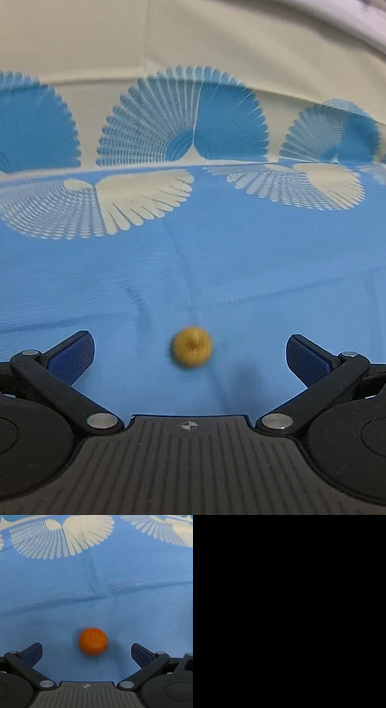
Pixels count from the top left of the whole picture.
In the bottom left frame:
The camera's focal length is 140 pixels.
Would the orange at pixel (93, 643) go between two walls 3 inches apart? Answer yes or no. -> Yes
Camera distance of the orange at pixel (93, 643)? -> Around 6.5 inches
